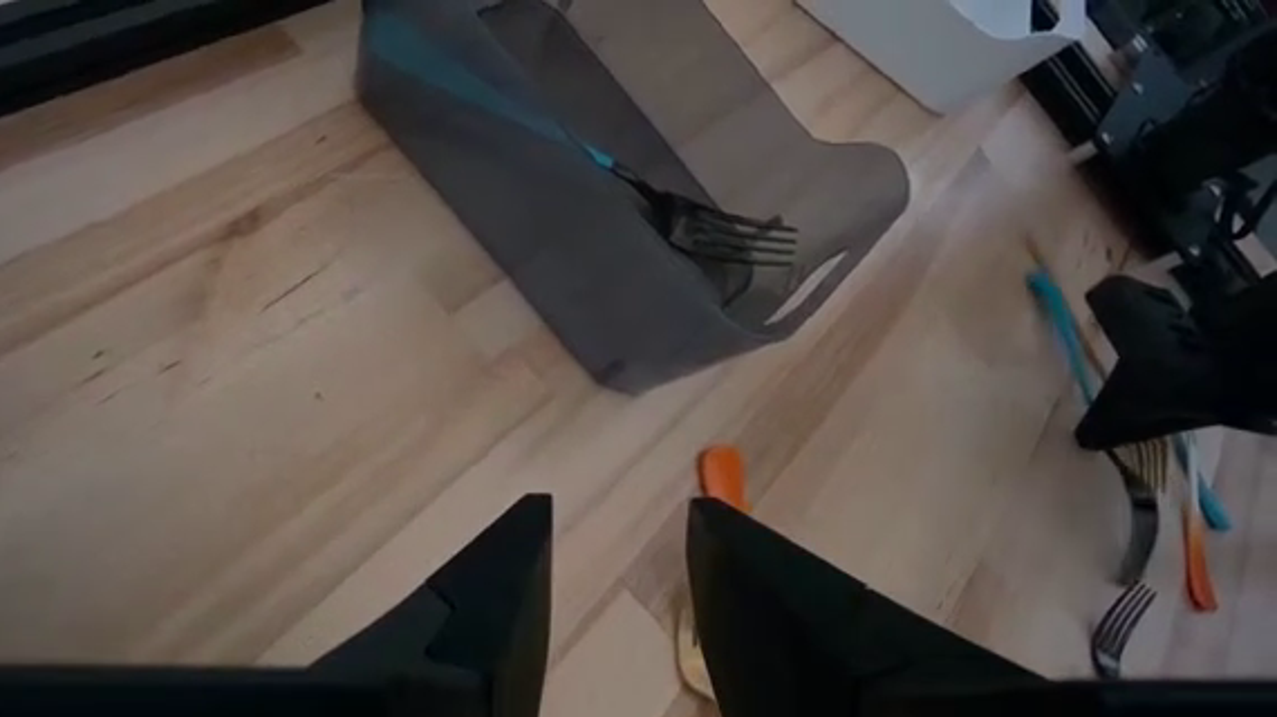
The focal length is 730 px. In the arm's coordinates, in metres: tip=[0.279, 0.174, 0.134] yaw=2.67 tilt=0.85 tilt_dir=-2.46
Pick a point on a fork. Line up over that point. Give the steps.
Fork: pixel (1121, 619)
Going straight down, the gripper lands at: (408, 636)
Offset right in the picture ≈ 0.393 m
Offset up in the picture ≈ 0.024 m
Picture right, in the arm's axes = (cos(yaw), sin(yaw)) = (cos(2.67), sin(2.67)) = (-0.891, 0.454)
Picture up, in the arm's axes = (-sin(yaw), cos(yaw)) = (-0.454, -0.891)
Move = offset right · picture right + offset up · picture up = 0.393 · (-0.891, 0.454) + 0.024 · (-0.454, -0.891) = (-0.361, 0.157) m
Goal = tip + move = (0.279, 0.174) + (-0.361, 0.157) = (-0.082, 0.331) m
Distance to move = √((-0.361)² + 0.157²) = 0.394 m
Lined up already (within 0.02 m)? 0.394 ≥ 0.02, so no
